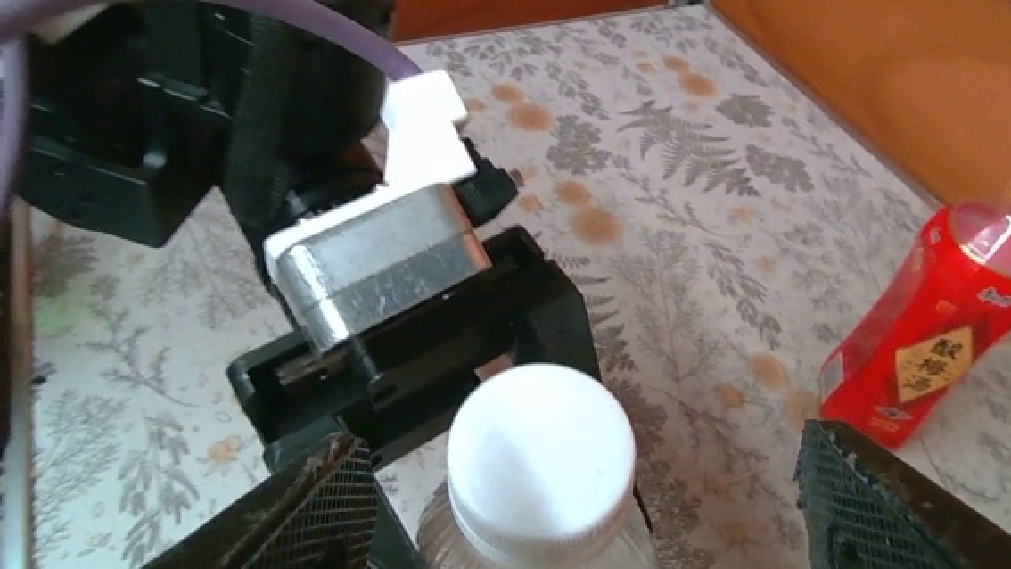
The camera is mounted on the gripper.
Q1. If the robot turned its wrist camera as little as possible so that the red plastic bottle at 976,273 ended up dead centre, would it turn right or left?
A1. right

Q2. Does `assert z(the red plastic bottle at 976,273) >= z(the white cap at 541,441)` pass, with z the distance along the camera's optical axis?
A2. yes

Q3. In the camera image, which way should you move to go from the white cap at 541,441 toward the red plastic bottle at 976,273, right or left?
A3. right

